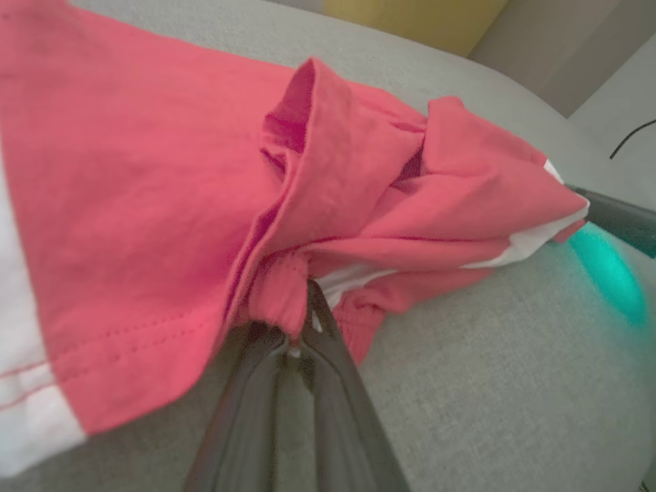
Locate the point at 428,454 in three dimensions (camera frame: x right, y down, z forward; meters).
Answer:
(0.037, 0.076, 0.122)

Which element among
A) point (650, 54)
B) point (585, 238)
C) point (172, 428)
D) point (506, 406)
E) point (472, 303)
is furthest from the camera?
point (650, 54)

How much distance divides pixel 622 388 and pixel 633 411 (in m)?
0.014

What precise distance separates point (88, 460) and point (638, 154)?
1084mm

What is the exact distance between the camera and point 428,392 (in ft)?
0.442

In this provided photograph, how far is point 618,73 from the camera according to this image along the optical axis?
2.614 feet

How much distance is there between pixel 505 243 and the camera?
0.511ft

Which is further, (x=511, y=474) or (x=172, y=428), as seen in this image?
(x=511, y=474)

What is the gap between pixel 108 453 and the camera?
0.076 metres

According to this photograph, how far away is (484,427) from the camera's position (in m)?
0.141

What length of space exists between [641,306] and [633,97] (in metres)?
0.779

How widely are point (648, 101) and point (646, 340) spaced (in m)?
0.793

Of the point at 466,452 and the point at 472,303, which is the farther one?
the point at 472,303

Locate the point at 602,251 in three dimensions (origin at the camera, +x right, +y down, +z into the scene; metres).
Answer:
(0.208, 0.004, 0.269)

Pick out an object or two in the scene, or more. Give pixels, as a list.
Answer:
- garment (128,206)

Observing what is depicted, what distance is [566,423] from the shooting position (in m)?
0.169

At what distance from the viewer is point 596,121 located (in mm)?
841

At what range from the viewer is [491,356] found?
16.3 cm
